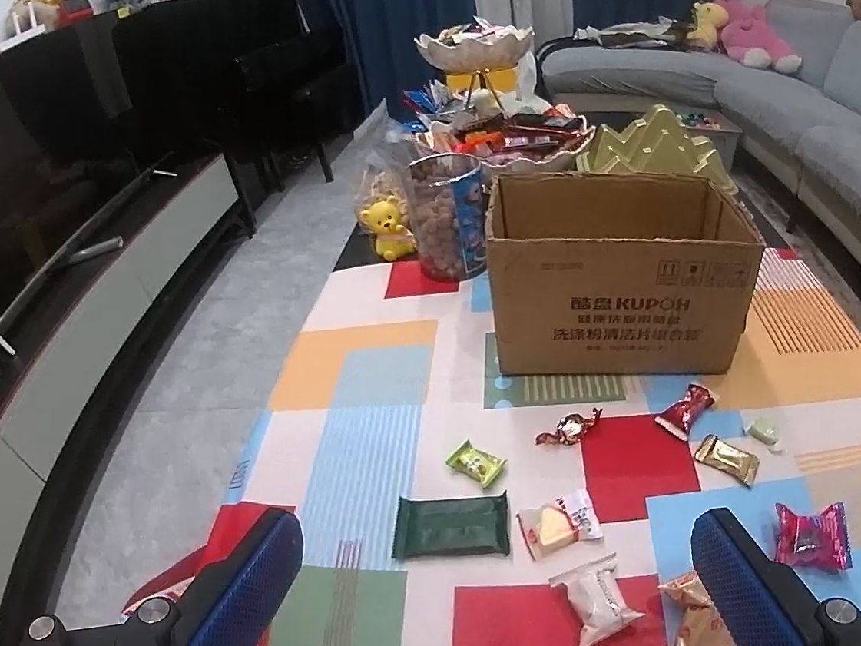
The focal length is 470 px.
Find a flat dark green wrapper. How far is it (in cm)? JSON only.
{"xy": [451, 528], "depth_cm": 35.2}
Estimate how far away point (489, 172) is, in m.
0.598
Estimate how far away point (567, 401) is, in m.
0.439
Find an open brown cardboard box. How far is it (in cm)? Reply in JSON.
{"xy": [622, 286], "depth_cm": 37.4}
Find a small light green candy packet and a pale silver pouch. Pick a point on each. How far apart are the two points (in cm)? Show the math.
Small light green candy packet: at (476, 464), depth ≈ 38.6 cm
Pale silver pouch: at (597, 602), depth ≈ 28.1 cm
Gap across the image ≈ 11.2 cm
Depth gap = 38.6 − 28.1 = 10.5 cm
Total distance = √(gap across the image² + depth gap²) = √(11.2² + 10.5²) = 15.4 cm
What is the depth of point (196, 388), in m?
1.117
